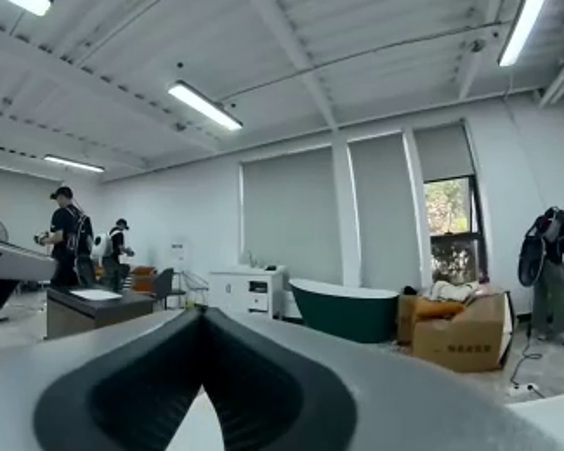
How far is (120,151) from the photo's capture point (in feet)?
13.261

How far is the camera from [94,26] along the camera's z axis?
1.321 m

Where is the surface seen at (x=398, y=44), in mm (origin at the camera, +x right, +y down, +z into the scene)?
(1029, -1407, 1870)

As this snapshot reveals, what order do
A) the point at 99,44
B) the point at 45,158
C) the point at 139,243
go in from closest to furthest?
the point at 99,44 < the point at 45,158 < the point at 139,243

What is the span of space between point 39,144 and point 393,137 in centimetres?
570.0

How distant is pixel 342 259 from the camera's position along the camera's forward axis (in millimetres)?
3613

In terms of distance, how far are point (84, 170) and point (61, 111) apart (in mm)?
2270

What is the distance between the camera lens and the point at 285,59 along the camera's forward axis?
2.209 metres

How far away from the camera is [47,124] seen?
2.605m

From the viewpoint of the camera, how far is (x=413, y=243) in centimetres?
340.3

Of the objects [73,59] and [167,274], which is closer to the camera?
[73,59]

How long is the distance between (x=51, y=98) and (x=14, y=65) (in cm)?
71.1

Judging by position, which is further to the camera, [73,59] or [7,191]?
[7,191]

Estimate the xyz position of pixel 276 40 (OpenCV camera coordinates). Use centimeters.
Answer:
(3.4, -155.8, 195.2)

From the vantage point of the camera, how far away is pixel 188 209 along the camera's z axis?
4351mm

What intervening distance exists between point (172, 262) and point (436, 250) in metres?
4.032

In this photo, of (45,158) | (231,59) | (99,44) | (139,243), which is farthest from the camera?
(139,243)

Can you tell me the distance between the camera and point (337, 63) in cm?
204.7

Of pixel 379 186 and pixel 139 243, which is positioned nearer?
pixel 379 186

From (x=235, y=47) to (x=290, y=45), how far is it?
0.499 meters

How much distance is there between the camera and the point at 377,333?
9.423 ft

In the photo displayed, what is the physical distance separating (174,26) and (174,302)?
3882 mm

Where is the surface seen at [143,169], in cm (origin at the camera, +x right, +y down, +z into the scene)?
(-262.1, -105.9, 445.6)
